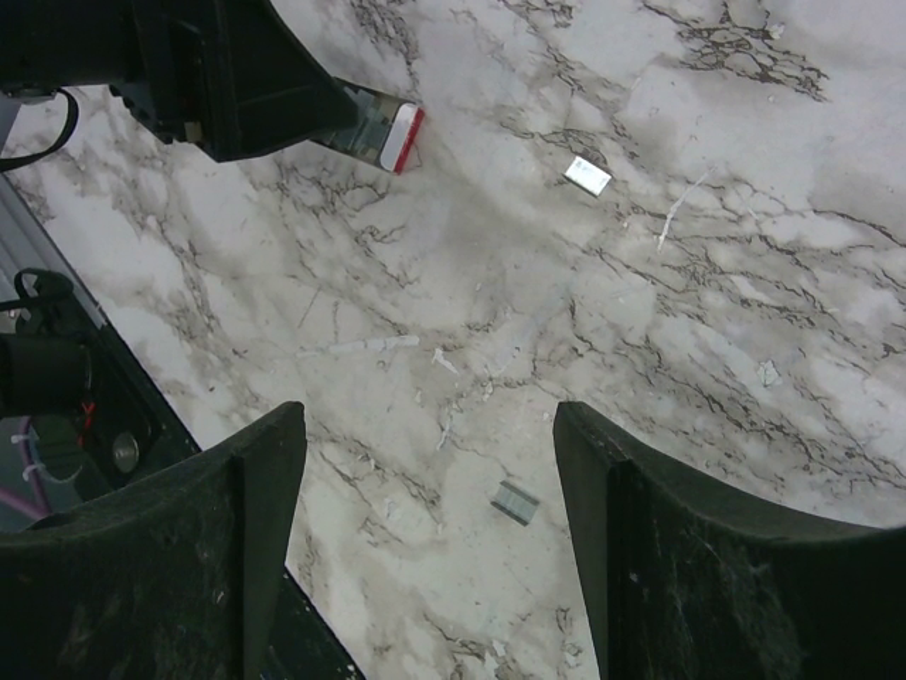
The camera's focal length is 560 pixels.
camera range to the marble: 12.1 inches
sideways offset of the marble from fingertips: right 0.2 inches
